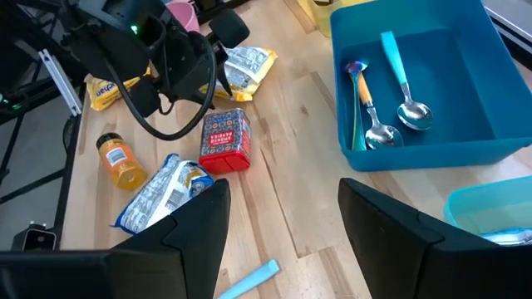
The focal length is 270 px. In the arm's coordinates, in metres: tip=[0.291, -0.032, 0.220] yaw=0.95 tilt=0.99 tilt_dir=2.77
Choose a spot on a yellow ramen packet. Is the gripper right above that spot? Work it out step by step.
Yellow ramen packet: at (250, 61)
Spot straight below the gripper: (349, 276)
Offset right in the picture ≈ -0.104 m
Offset up in the picture ≈ 0.330 m
Picture right, in the arm's axes = (cos(yaw), sin(yaw)) = (cos(0.95), sin(0.95)) = (0.582, 0.813)
Picture up, in the arm's axes = (-sin(yaw), cos(yaw)) = (-0.813, 0.582)
Move = offset right * picture right + offset up * picture up = -0.104 * (0.582, 0.813) + 0.330 * (-0.813, 0.582) = (-0.329, 0.108) m
Goal = tip + move = (0.291, -0.032) + (-0.329, 0.108) = (-0.038, 0.076) m
Length of the move = sqrt((-0.329)^2 + 0.108^2) = 0.346 m
Lined up (within 0.02 m)? 0.346 >= 0.02, so no
